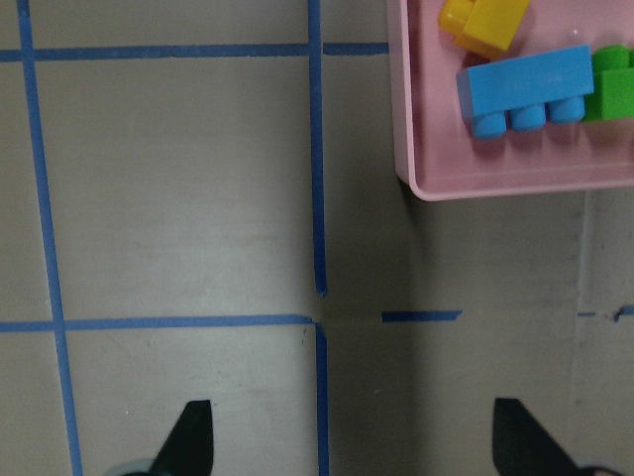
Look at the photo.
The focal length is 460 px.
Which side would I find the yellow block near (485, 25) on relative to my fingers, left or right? Right.
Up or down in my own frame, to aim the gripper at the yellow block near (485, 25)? Up.
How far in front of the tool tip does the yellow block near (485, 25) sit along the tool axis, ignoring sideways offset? Approx. 213 mm.
